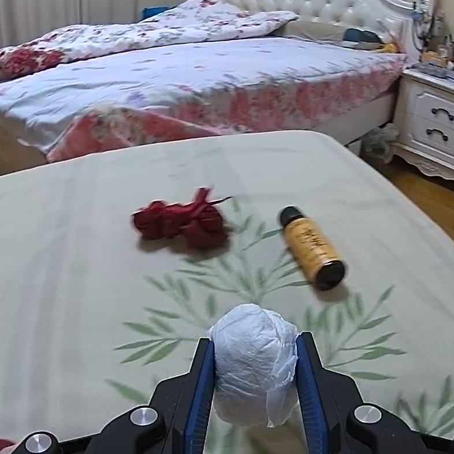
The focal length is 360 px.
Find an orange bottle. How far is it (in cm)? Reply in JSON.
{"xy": [313, 249], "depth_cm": 22.5}
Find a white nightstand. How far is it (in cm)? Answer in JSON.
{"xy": [446, 121], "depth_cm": 149.6}
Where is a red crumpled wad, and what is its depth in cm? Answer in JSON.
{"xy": [183, 222], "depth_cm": 24.0}
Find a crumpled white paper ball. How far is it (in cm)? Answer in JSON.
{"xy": [252, 369], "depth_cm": 11.0}
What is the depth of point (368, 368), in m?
0.180
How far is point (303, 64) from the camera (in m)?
1.014
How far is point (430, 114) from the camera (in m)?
1.529
